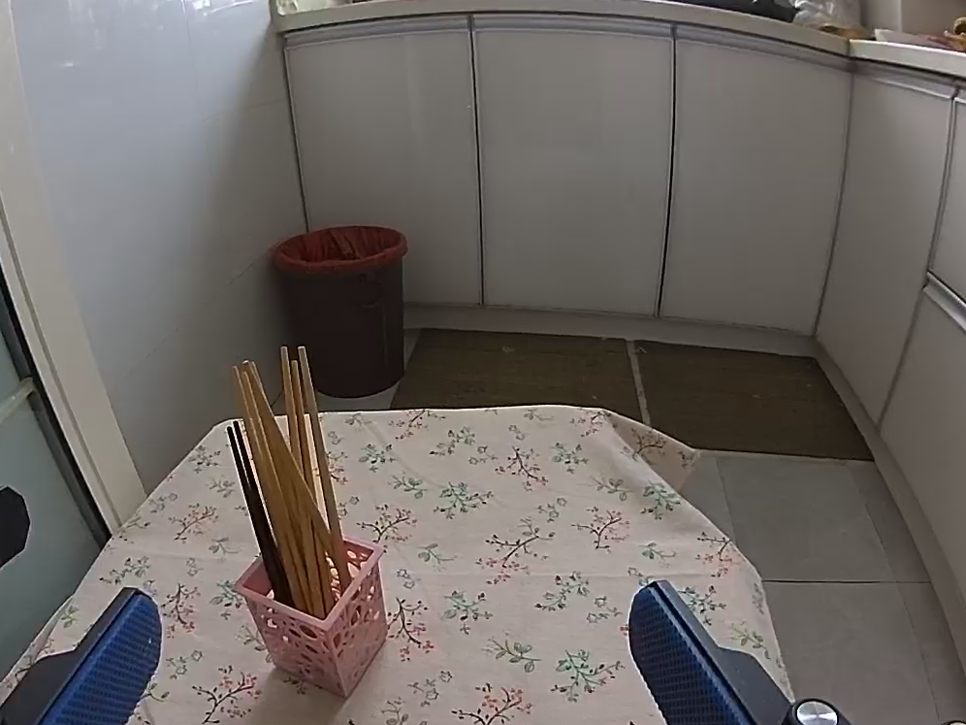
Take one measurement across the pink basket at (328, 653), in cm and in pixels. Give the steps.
True span: about 9.1 cm
Edge pixels: (261, 636), (383, 609)
Apparent span = sqrt((383 - 261)^2 + (636 - 609)^2) = 125 px
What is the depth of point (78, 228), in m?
0.641
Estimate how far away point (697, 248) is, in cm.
112.0
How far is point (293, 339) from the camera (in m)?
1.298
